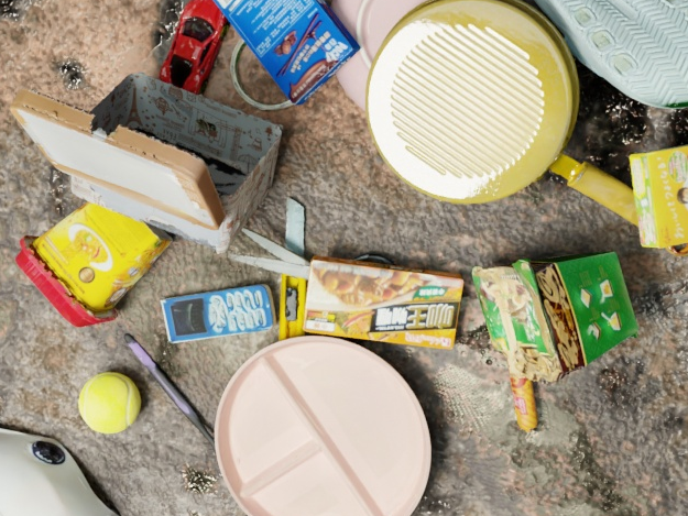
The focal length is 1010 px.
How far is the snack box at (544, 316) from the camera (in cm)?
94.9
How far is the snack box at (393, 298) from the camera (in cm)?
101.5
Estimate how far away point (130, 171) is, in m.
0.871
